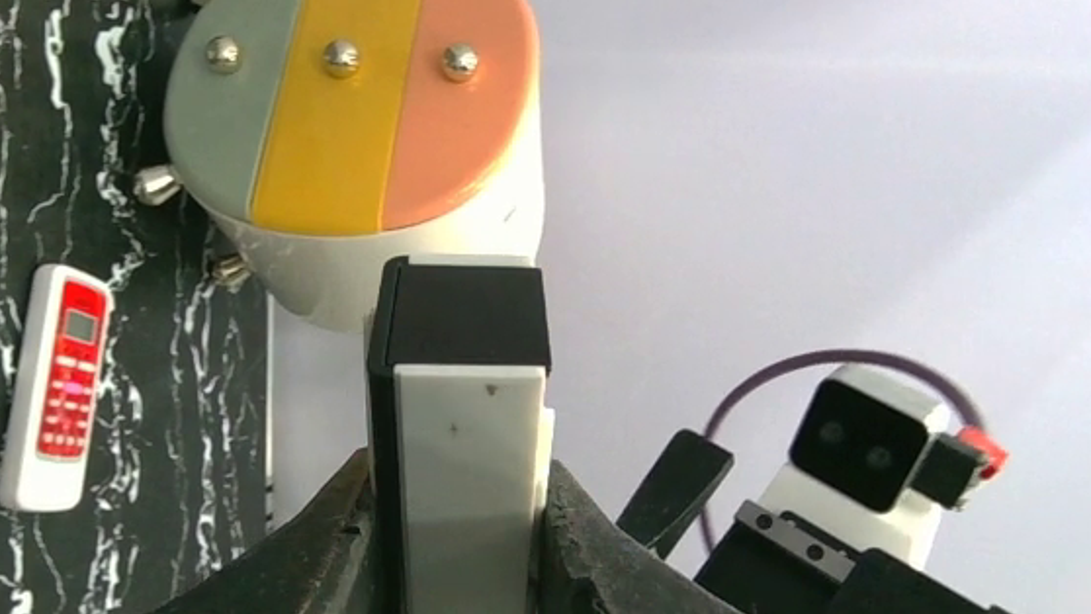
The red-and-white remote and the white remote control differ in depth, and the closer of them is the white remote control.
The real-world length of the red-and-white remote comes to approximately 13 centimetres.
